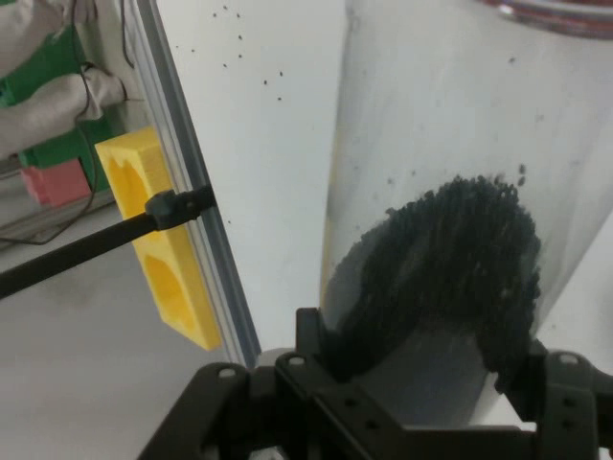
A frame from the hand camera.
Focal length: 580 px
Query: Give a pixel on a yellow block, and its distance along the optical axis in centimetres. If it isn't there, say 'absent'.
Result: (157, 240), 81.5 centimetres
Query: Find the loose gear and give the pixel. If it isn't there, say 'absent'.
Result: absent
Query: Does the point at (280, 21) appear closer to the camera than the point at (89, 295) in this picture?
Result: Yes.
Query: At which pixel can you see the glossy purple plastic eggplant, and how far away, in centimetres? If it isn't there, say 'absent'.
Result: absent
